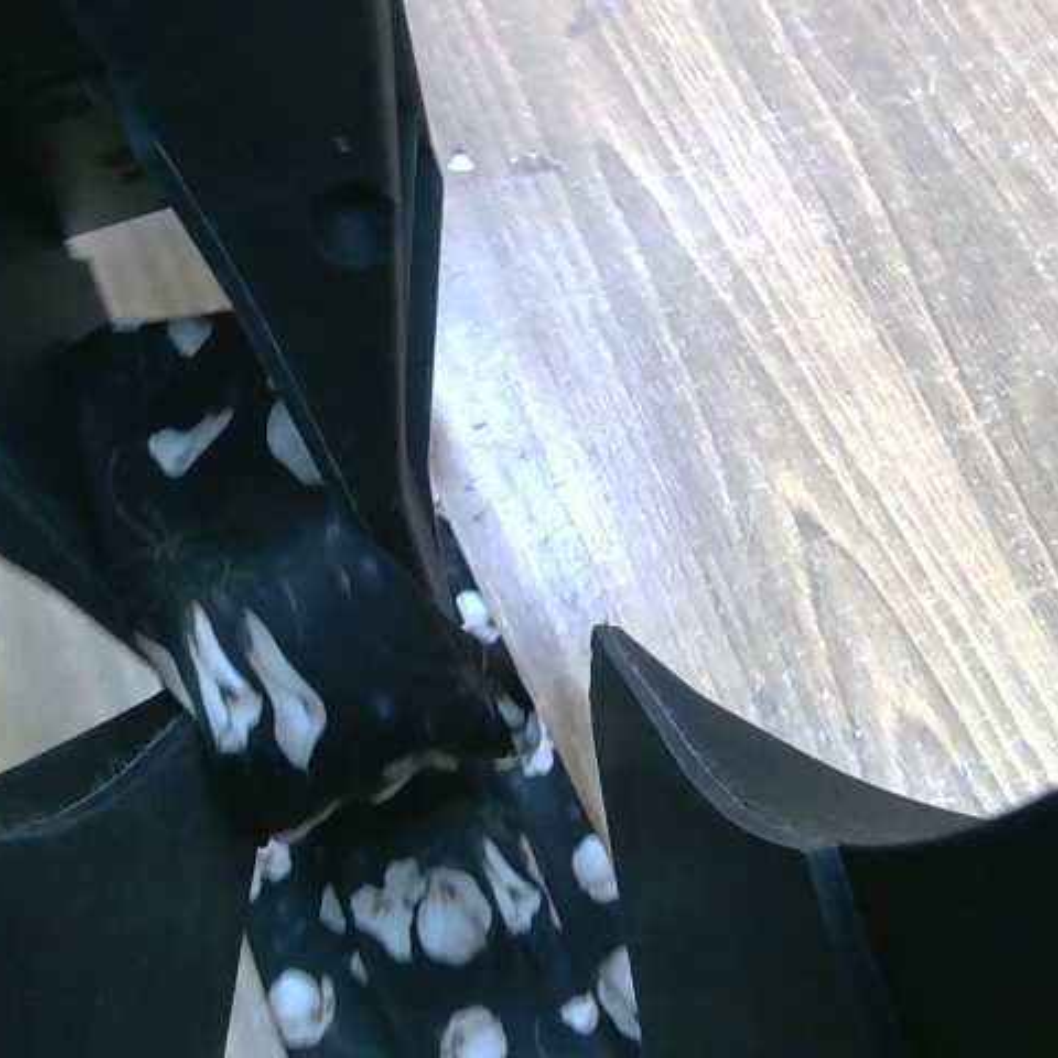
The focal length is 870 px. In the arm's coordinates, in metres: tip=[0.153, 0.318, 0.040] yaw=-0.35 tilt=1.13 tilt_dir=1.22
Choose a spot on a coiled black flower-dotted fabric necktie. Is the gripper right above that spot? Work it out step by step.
Coiled black flower-dotted fabric necktie: at (433, 893)
Going straight down, the gripper lands at: (435, 647)
Offset right in the picture ≈ -0.002 m
Offset up in the picture ≈ -0.042 m
Picture right, in the arm's axes = (cos(yaw), sin(yaw)) = (cos(-0.35), sin(-0.35)) = (0.939, -0.343)
Picture up, in the arm's axes = (-sin(yaw), cos(yaw)) = (0.343, 0.939)
Move = offset right · picture right + offset up · picture up = -0.002 · (0.939, -0.343) + (-0.042) · (0.343, 0.939) = (-0.016, -0.039) m
Target = tip + move = (0.153, 0.318) + (-0.016, -0.039) = (0.137, 0.279) m
Distance to move = √((-0.016)² + (-0.039)²) = 0.042 m
Lined up (within 0.02 m)? 0.042 ≥ 0.02, so no
